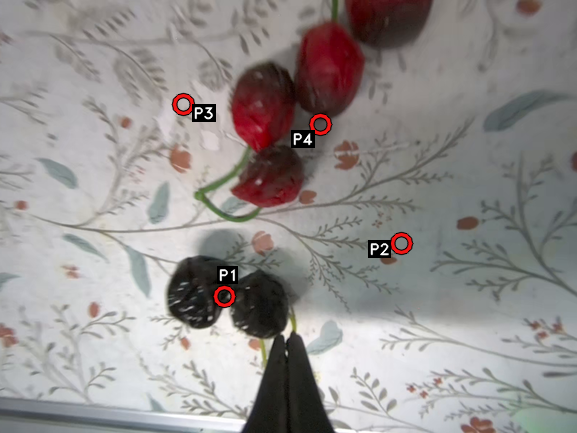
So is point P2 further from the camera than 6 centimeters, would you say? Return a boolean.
true
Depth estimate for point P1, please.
11.5 centimeters
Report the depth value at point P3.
11.5 centimeters
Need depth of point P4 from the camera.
10.7 centimeters
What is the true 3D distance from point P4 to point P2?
6.3 centimeters
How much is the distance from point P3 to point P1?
8.7 centimeters
